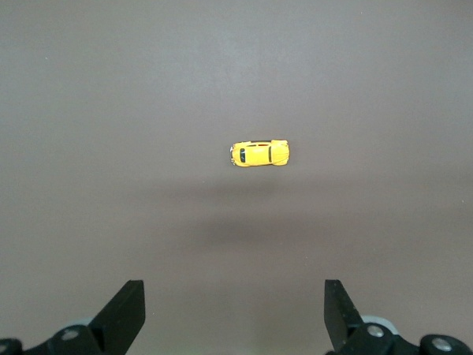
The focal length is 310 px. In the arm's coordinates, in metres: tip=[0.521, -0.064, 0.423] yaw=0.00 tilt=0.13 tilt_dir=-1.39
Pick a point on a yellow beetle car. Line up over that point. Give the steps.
Yellow beetle car: pixel (251, 153)
Where the gripper would land: (243, 156)
Error right in the picture: about 0.013 m
Error up in the picture: about 0.006 m
Picture right, in the arm's axes = (cos(yaw), sin(yaw)) = (cos(0.00), sin(0.00)) = (1.000, 0.000)
Picture up, in the arm's axes = (-sin(yaw), cos(yaw)) = (0.000, 1.000)
Move = error right * picture right + error up * picture up = 0.013 * (1.000, 0.000) + 0.006 * (0.000, 1.000) = (0.013, 0.006) m
Goal = tip + move = (0.521, -0.064) + (0.013, 0.006) = (0.534, -0.058) m
Length of the move = sqrt(0.013^2 + 0.006^2) = 0.014 m
Already lined up (within 0.02 m)? 0.014 < 0.02, so yes
